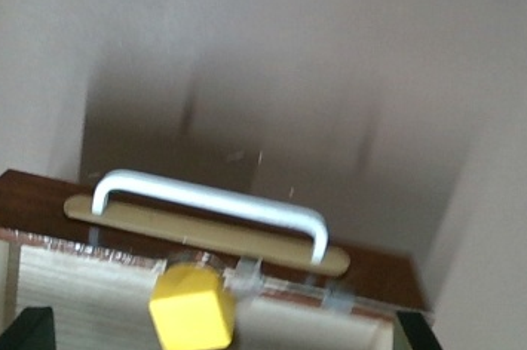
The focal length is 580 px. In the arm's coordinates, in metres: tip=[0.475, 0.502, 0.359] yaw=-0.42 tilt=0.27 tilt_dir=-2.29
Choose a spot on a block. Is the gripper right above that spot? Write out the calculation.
Block: at (193, 310)
Spot straight below the gripper: (285, 30)
Error right in the image ≈ -0.059 m
Error up in the image ≈ -0.168 m
Image right, in the arm's axes = (cos(yaw), sin(yaw)) = (cos(-0.42), sin(-0.42)) = (0.913, -0.408)
Image up, in the arm's axes = (-sin(yaw), cos(yaw)) = (0.408, 0.913)
Move = error right · image right + error up · image up = -0.059 · (0.913, -0.408) + (-0.168) · (0.408, 0.913) = (-0.122, -0.129) m
Goal = tip + move = (0.475, 0.502) + (-0.122, -0.129) = (0.353, 0.373) m
Length of the move = √((-0.122)² + (-0.129)²) = 0.178 m
Lined up (within 0.02 m)? 0.178 ≥ 0.02, so no
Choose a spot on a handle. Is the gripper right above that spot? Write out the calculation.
Handle: at (208, 202)
Spot straight below the gripper: (285, 30)
Error right in the image ≈ -0.048 m
Error up in the image ≈ -0.089 m
Image right, in the arm's axes = (cos(yaw), sin(yaw)) = (cos(-0.42), sin(-0.42)) = (0.913, -0.408)
Image up, in the arm's axes = (-sin(yaw), cos(yaw)) = (0.408, 0.913)
Move = error right · image right + error up · image up = -0.048 · (0.913, -0.408) + (-0.089) · (0.408, 0.913) = (-0.080, -0.062) m
Goal = tip + move = (0.475, 0.502) + (-0.080, -0.062) = (0.395, 0.440) m
Length of the move = √((-0.080)² + (-0.062)²) = 0.101 m
Lined up (within 0.02 m)? 0.101 ≥ 0.02, so no
